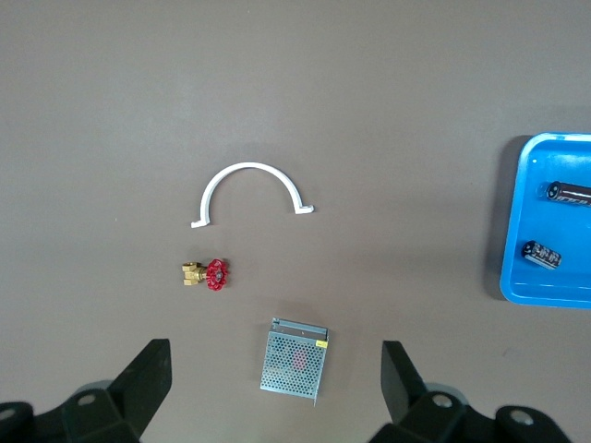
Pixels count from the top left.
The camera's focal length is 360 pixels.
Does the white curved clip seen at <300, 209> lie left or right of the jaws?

Right

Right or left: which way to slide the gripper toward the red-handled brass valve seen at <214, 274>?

Left

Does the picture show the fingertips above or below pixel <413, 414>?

Above

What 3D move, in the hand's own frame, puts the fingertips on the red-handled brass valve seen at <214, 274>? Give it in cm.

12.5 cm left / 5.3 cm down / 40.8 cm forward

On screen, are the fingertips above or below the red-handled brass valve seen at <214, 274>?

Below

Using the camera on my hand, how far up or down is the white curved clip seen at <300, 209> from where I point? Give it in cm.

5.1 cm up

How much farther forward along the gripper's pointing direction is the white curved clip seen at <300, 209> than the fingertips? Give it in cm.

40.6 cm

